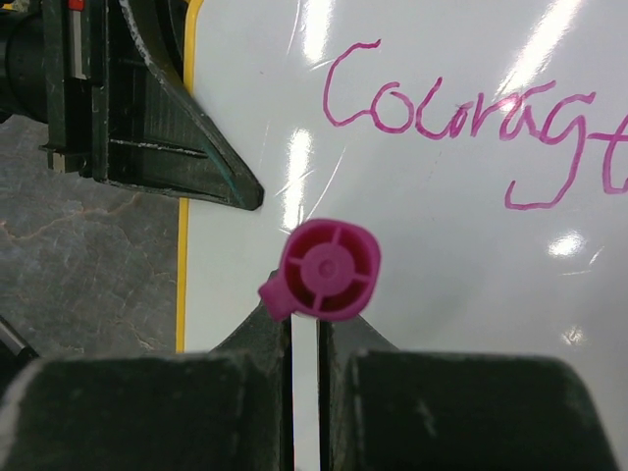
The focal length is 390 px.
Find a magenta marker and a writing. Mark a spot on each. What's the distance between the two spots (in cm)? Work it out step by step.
Magenta marker: at (326, 279), depth ≈ 6.8 cm
Writing: at (520, 117), depth ≈ 15.2 cm
Offset across the image ≈ 9.8 cm
Depth offset = 15.2 - 6.8 = 8.4 cm
Straight-line distance = √(offset across the image² + depth offset²) = √(9.8² + 8.4²) = 12.9 cm
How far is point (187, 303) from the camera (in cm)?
23.4
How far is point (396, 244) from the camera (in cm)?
18.2
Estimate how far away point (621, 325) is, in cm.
15.5
